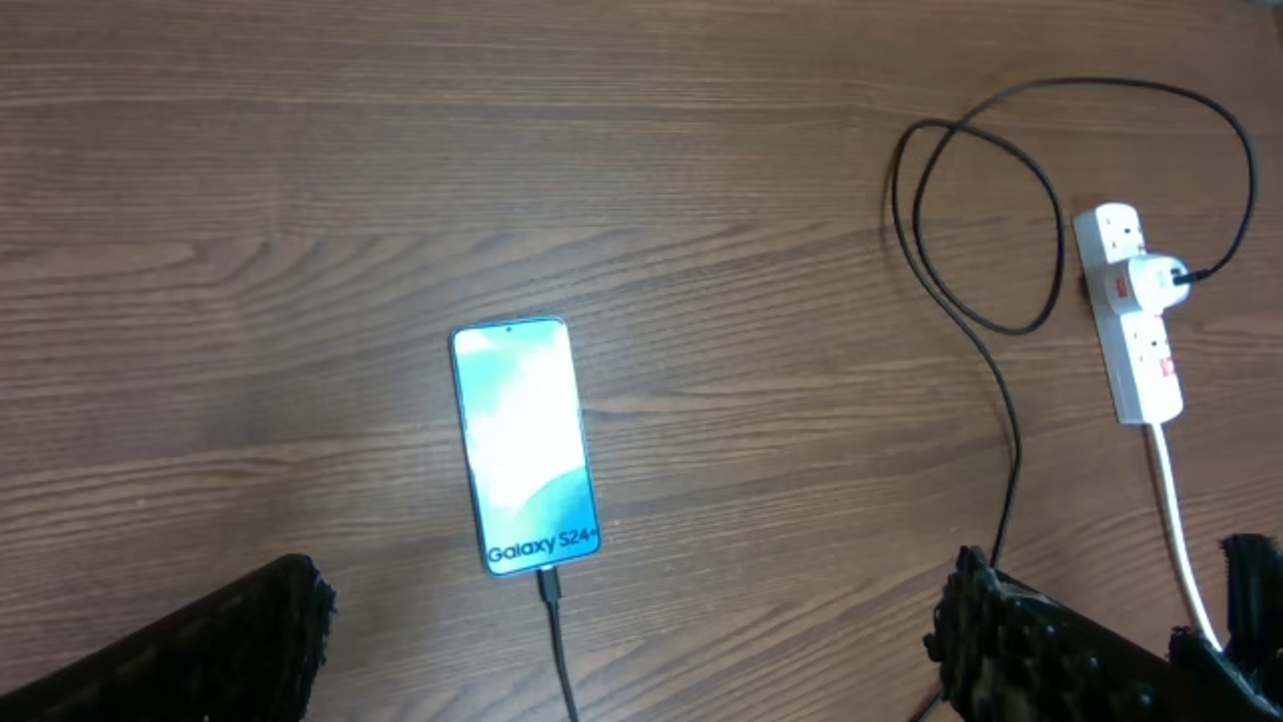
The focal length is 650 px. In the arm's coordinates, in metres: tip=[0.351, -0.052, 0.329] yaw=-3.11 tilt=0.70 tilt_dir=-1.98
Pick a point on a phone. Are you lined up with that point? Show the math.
Phone: at (514, 364)
Going straight down, the gripper lands at: (460, 495)
Error right in the picture ≈ 0.029 m
Error up in the picture ≈ 0.084 m
Picture right, in the arm's axes = (cos(yaw), sin(yaw)) = (cos(-3.11), sin(-3.11)) = (-1.000, -0.032)
Picture up, in the arm's axes = (-sin(yaw), cos(yaw)) = (0.032, -1.000)
Move = error right × picture right + error up × picture up = 0.029 × (-1.000, -0.032) + 0.084 × (0.032, -1.000) = (-0.026, -0.085) m
New position = tip + move = (0.351, -0.052) + (-0.026, -0.085) = (0.325, -0.137) m
Length of the move = √((-0.026)² + (-0.085)²) = 0.089 m
Lined up (within 0.02 m)? 0.089 ≥ 0.02, so no
